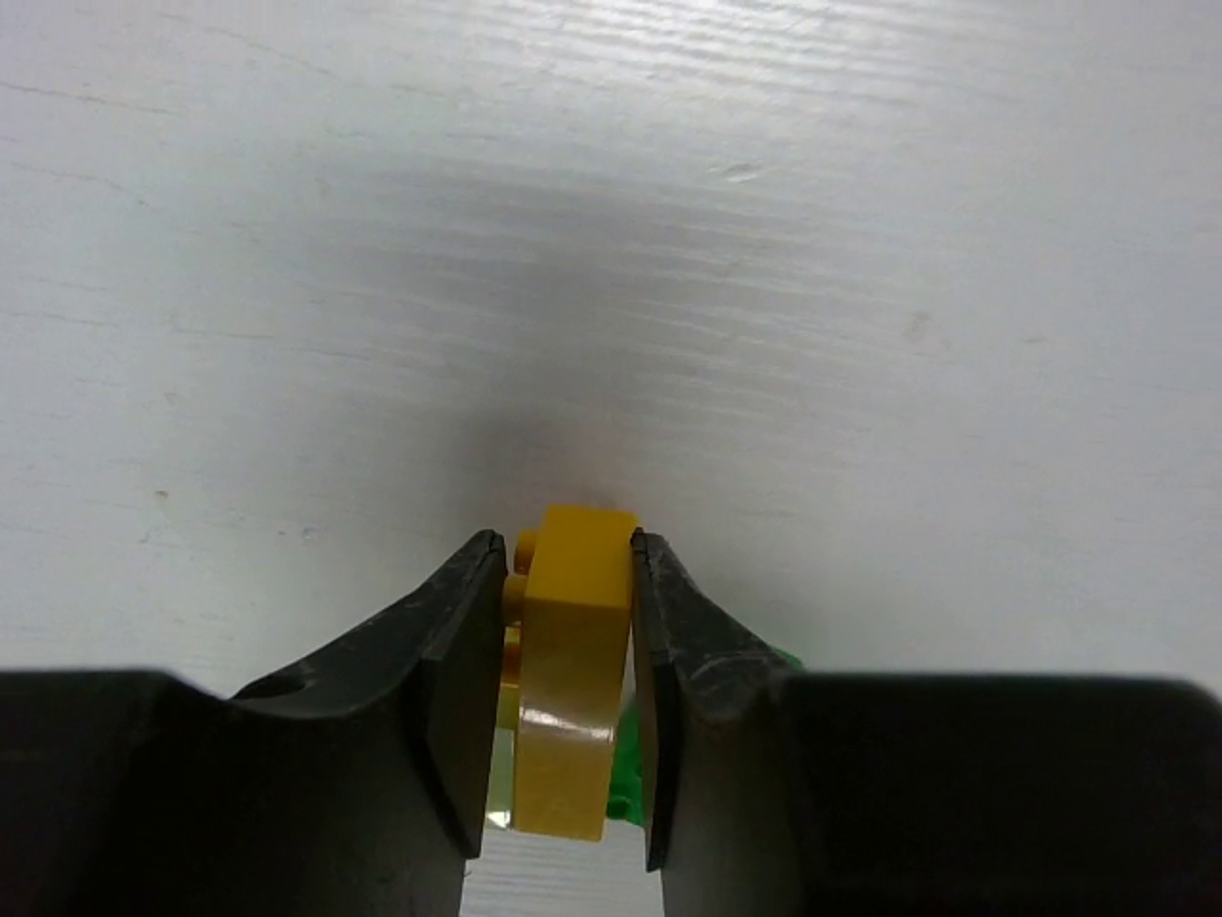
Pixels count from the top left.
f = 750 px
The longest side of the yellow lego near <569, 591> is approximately 69 mm.
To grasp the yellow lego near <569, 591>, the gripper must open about 18 mm.
